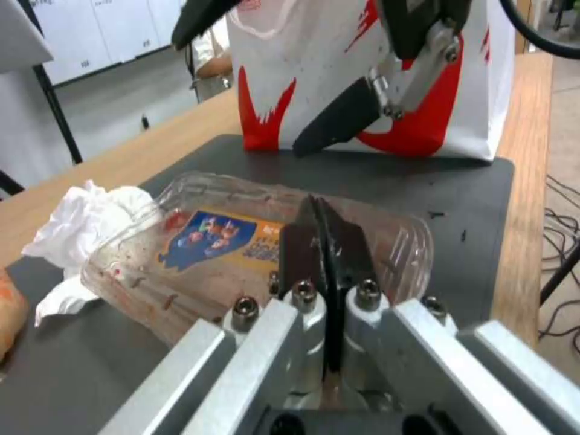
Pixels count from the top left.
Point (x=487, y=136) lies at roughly 25.1 centimetres from the camera.
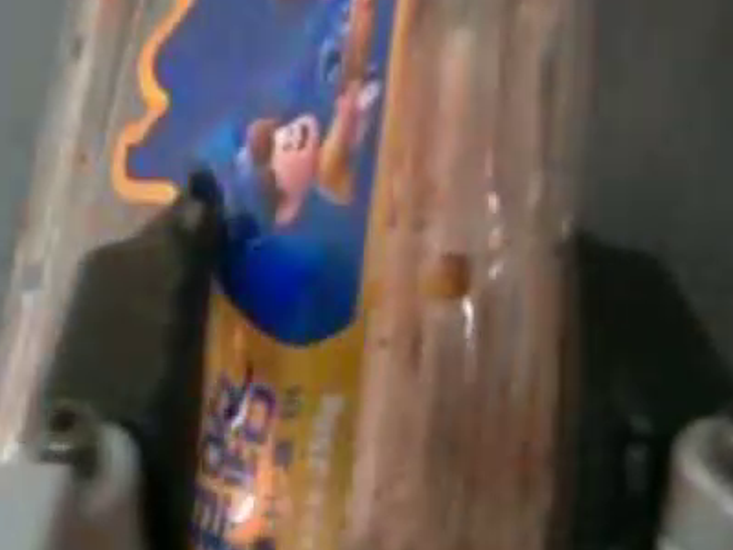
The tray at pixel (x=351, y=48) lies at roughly 14.0 centimetres from the camera.
